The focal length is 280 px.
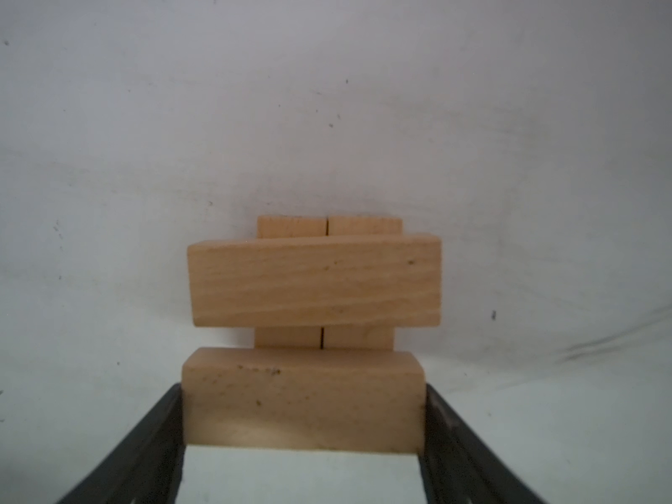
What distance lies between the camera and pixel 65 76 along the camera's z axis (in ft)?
0.320

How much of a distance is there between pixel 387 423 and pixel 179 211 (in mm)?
102

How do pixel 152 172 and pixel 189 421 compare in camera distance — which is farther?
pixel 152 172

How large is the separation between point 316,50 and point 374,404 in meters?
0.113

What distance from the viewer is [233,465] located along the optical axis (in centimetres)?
12.6

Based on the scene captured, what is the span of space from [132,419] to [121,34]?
15.4 cm

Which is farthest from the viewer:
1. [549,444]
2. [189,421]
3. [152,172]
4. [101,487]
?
[549,444]

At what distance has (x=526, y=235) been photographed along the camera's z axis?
11.3cm

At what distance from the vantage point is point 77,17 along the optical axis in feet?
0.309

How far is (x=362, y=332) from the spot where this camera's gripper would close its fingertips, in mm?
30

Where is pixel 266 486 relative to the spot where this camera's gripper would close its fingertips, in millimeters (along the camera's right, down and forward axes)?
(-18, 52, 32)

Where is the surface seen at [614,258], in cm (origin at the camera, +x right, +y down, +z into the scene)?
(9.8, 0.2, 11.5)

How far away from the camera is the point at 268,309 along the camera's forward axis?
85 millimetres

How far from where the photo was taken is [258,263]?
8.2 centimetres

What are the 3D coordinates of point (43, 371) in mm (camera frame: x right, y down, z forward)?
(-136, 52, 117)

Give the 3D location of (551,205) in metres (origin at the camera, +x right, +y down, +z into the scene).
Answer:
(0.076, -0.016, 0.112)

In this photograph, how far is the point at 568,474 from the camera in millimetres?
128

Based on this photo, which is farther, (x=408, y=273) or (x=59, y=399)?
(x=59, y=399)

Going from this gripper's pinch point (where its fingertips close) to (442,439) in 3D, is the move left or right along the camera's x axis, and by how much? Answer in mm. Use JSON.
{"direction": "right", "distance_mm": 41}

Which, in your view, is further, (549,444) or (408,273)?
(549,444)

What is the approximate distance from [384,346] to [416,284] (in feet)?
0.095

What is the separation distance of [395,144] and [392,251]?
4.4cm

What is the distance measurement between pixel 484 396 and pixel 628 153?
95 millimetres

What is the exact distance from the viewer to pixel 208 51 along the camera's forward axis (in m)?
0.098

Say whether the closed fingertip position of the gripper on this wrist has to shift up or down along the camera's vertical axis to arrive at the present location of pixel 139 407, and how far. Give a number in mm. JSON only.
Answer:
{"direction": "down", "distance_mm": 20}

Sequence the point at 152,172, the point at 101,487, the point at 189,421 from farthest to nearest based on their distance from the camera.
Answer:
the point at 152,172
the point at 189,421
the point at 101,487

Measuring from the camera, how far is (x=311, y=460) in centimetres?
12.6
